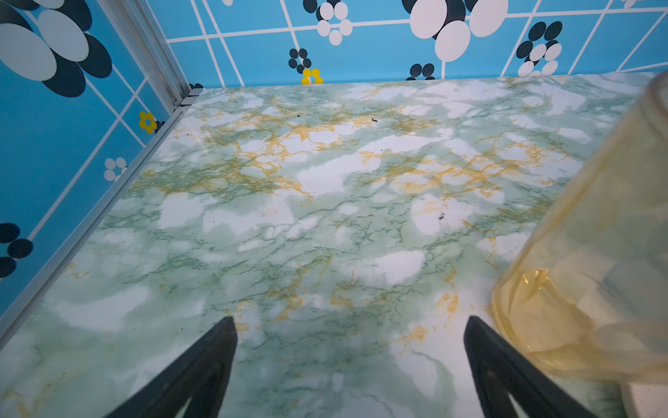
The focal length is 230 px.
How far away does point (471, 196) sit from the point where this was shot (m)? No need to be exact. 0.23 m
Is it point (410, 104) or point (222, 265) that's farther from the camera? Point (410, 104)
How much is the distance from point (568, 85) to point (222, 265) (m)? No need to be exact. 0.51 m
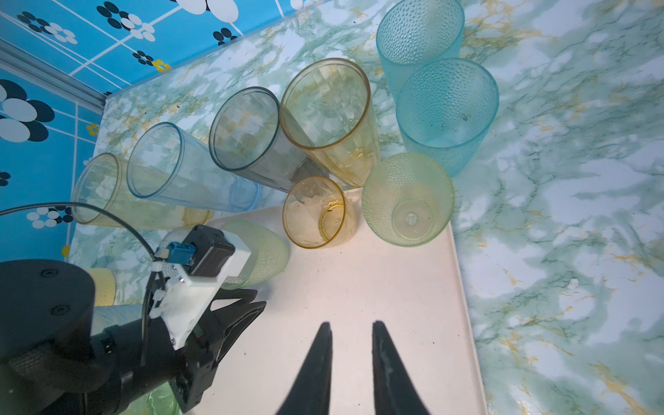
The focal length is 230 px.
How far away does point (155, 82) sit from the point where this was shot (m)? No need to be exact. 0.54 m
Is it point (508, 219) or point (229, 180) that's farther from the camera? Point (229, 180)
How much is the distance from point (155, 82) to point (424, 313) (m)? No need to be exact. 0.72 m
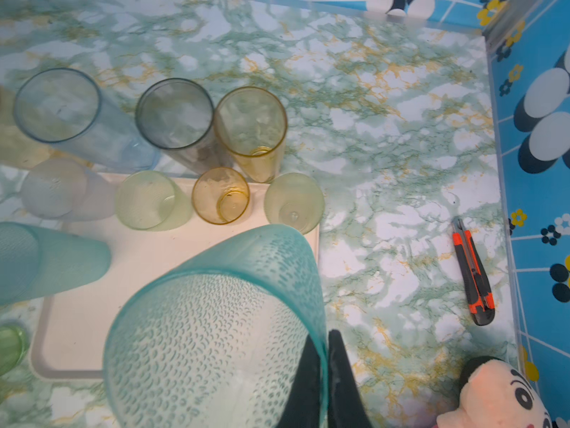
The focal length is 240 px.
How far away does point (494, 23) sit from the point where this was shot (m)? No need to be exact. 0.45 m
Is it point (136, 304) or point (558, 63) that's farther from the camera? Point (558, 63)
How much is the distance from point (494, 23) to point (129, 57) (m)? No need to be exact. 0.73 m
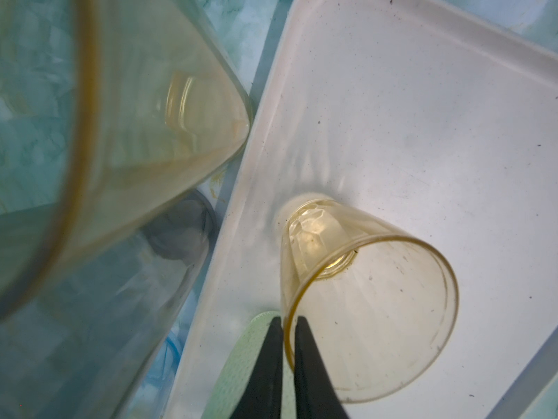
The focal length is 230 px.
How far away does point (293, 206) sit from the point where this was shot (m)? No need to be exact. 0.17 m
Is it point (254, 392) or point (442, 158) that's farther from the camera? Point (442, 158)
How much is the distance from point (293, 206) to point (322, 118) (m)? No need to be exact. 0.06 m
